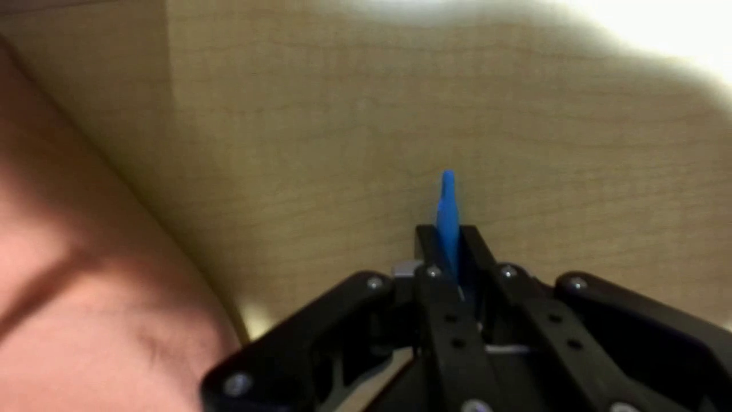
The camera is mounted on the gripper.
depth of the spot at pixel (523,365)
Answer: about 91 millimetres
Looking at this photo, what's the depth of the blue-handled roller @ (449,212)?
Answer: about 163 millimetres
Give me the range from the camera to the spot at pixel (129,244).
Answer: about 175 millimetres
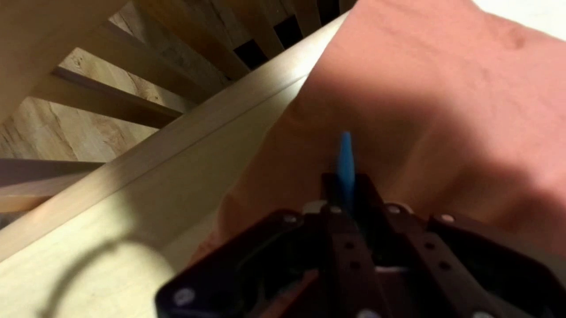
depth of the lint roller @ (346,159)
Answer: about 157 millimetres
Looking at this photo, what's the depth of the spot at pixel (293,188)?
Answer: about 174 millimetres
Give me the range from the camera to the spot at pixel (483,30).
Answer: about 161 millimetres
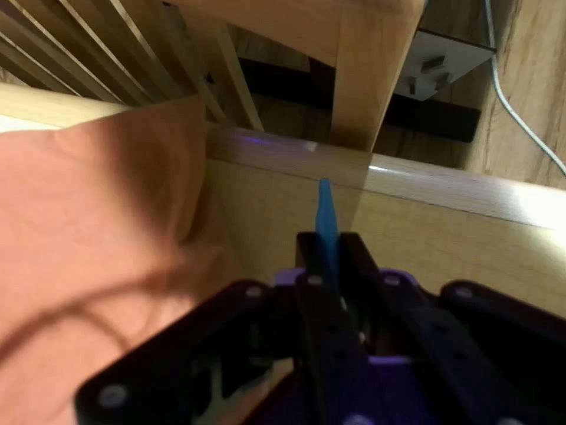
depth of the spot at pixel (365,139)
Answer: about 310 millimetres
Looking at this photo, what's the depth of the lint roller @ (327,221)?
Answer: about 169 millimetres
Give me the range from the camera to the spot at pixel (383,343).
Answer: about 123 millimetres
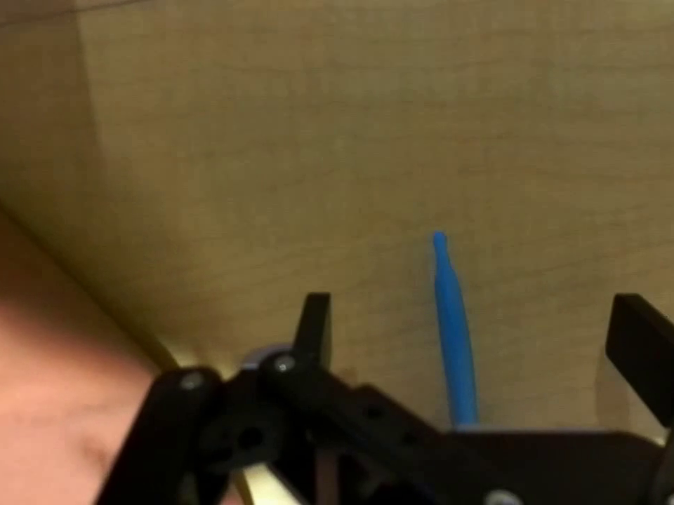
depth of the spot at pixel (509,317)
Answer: about 177 millimetres
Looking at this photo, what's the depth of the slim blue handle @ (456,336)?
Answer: about 178 millimetres
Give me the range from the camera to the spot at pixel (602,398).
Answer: about 178 millimetres
